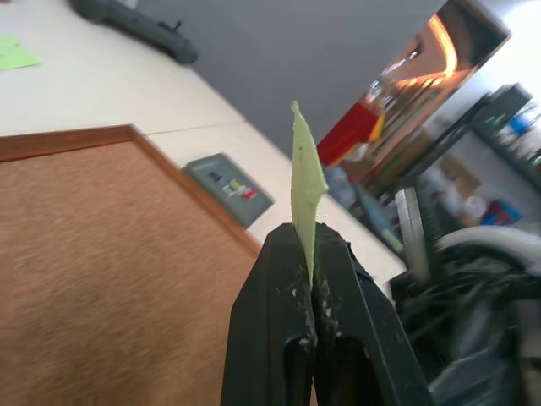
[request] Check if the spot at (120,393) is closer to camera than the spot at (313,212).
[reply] No.
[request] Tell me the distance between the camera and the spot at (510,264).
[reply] Around 13.7 cm.
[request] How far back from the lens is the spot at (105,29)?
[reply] Its depth is about 49.7 cm.
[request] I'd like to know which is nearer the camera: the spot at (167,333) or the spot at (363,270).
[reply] The spot at (363,270) is the nearer one.
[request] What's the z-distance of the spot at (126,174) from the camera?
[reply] Close to 25.0 cm.
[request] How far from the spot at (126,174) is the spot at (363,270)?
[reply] I get 22.4 cm.
